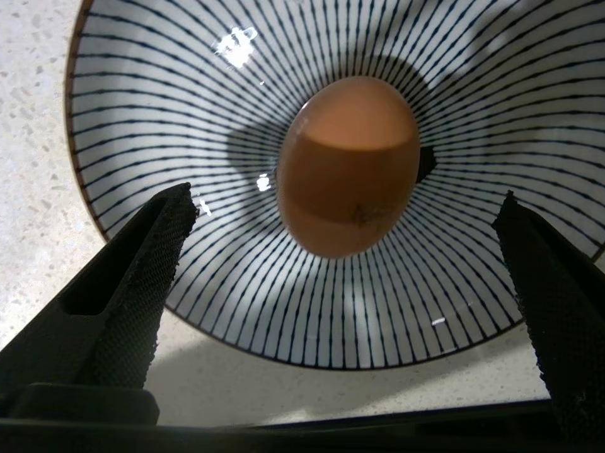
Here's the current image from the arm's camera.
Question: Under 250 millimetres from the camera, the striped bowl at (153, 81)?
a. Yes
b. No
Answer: a. Yes

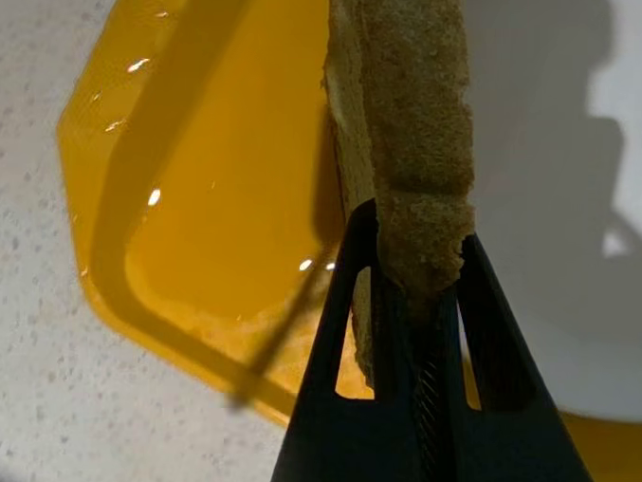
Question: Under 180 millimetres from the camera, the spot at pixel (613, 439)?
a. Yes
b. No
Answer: b. No

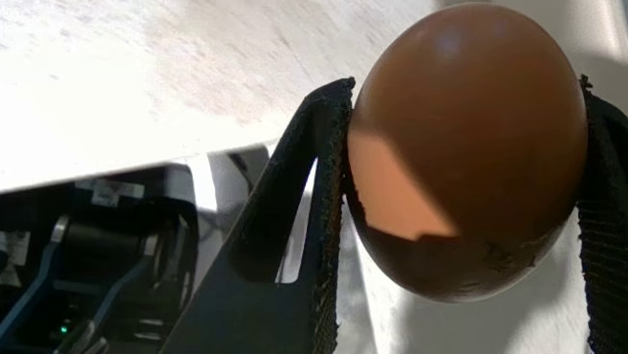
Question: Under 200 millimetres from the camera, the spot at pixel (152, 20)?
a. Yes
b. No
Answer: b. No

